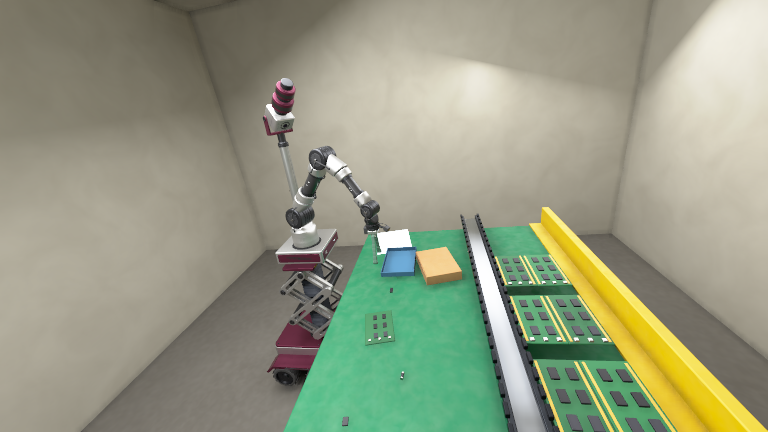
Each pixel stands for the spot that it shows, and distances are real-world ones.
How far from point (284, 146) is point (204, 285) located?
1962mm

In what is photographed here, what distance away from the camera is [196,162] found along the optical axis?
9.252 ft

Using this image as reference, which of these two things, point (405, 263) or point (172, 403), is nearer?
point (405, 263)

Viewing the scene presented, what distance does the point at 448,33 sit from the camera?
260.2 cm

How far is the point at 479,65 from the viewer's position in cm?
266.4

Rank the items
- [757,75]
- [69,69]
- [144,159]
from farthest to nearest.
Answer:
[144,159] → [69,69] → [757,75]

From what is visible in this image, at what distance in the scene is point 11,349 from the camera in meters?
1.548

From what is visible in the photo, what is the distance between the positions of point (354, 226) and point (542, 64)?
246.4 centimetres

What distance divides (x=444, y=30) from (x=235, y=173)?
262.7 cm

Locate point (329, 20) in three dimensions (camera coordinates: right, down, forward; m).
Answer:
(-0.501, -1.799, 2.699)

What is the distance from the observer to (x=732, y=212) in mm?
1798

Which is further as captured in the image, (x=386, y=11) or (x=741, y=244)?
(x=386, y=11)

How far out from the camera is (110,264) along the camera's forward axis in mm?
2034

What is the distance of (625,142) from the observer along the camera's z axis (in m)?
2.736

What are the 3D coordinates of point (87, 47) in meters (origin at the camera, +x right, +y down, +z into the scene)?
(-2.004, -1.139, 1.983)

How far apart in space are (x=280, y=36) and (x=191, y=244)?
213.5cm

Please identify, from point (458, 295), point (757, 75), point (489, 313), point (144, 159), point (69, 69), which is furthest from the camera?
point (144, 159)

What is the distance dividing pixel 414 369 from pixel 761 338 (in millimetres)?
2161

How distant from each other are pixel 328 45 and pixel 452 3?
1163 mm

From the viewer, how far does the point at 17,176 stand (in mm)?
1612

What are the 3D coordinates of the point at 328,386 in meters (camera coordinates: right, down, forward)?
(-0.191, 0.588, 1.012)

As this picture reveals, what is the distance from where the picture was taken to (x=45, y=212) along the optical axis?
67.59 inches

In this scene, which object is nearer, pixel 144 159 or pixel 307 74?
pixel 144 159
